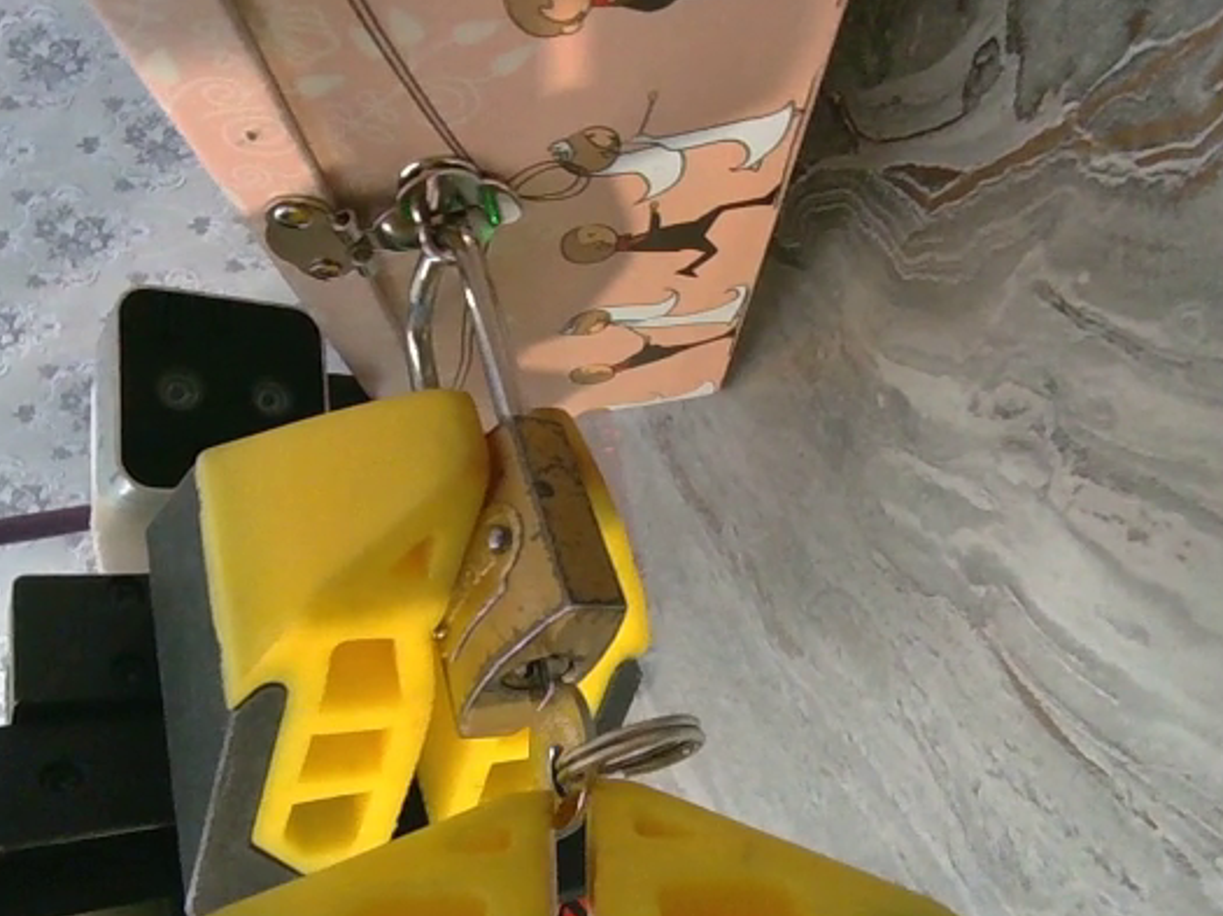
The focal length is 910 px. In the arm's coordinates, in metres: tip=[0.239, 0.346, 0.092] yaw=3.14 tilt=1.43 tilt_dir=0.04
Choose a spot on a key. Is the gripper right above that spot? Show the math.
Key: at (571, 793)
Where the gripper would land: (1207, 742)
Offset right in the picture: about -0.001 m
Offset up in the picture: about 0.004 m
Picture right, in the arm's axes = (cos(yaw), sin(yaw)) = (cos(3.14), sin(3.14)) = (-1.000, 0.002)
Picture up, in the arm's axes = (-sin(yaw), cos(yaw)) = (-0.002, -1.000)
Move = offset right * picture right + offset up * picture up = -0.001 * (-1.000, 0.002) + 0.004 * (-0.002, -1.000) = (0.001, -0.004) m
New position = tip + move = (0.239, 0.346) + (0.001, -0.004) = (0.240, 0.342) m
Length of the move = sqrt(0.001^2 + (-0.004)^2) = 0.004 m
Lined up (within 0.02 m)? 0.004 < 0.02, so yes
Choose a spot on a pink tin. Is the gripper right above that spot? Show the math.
Pink tin: at (515, 66)
Where the gripper would land: (1207, 742)
Offset right in the picture: about -0.054 m
Offset up in the picture: about 0.069 m
Picture right, in the arm's axes = (cos(yaw), sin(yaw)) = (cos(3.14), sin(3.14)) = (-1.000, 0.002)
Picture up, in the arm's axes = (-sin(yaw), cos(yaw)) = (-0.002, -1.000)
Move = offset right * picture right + offset up * picture up = -0.054 * (-1.000, 0.002) + 0.069 * (-0.002, -1.000) = (0.054, -0.069) m
New position = tip + move = (0.239, 0.346) + (0.054, -0.069) = (0.293, 0.277) m
Length of the move = sqrt(0.054^2 + (-0.069)^2) = 0.088 m
Lined up (within 0.02 m)? 0.088 >= 0.02, so no
